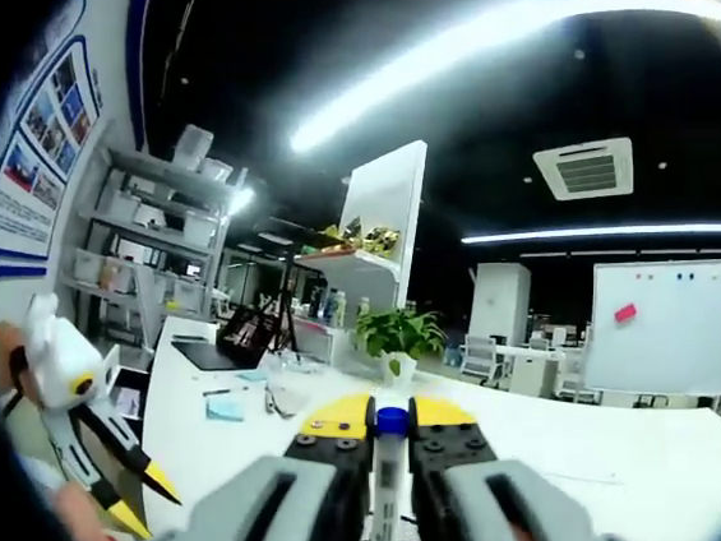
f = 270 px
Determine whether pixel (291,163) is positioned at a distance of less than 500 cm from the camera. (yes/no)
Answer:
yes
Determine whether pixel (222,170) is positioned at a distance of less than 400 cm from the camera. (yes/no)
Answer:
yes
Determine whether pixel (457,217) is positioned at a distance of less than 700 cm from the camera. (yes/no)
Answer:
yes
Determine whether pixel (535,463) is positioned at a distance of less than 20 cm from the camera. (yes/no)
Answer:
no
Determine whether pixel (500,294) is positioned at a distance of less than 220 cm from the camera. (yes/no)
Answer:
no
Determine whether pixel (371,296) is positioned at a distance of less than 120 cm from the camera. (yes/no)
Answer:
no
